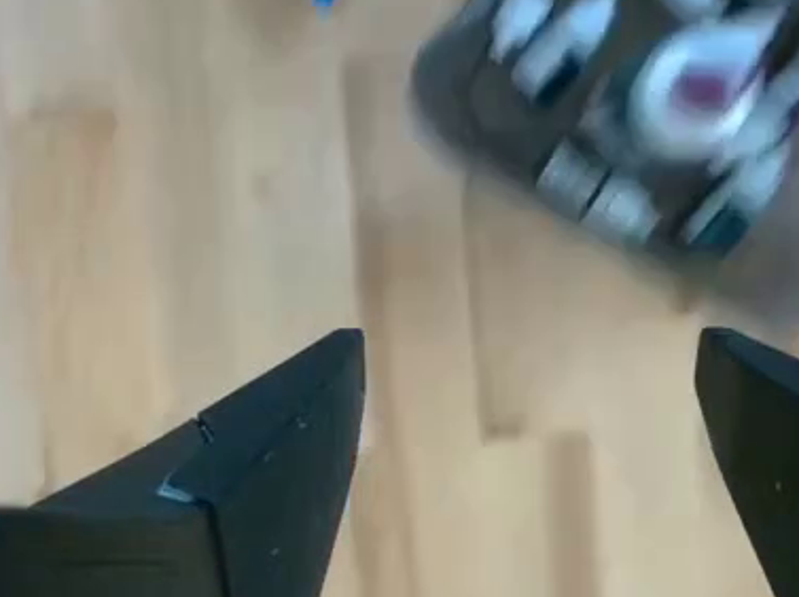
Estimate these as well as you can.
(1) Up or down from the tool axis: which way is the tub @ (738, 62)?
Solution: It's up.
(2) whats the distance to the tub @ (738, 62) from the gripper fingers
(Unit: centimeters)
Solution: Around 18.5 cm, I'd say.
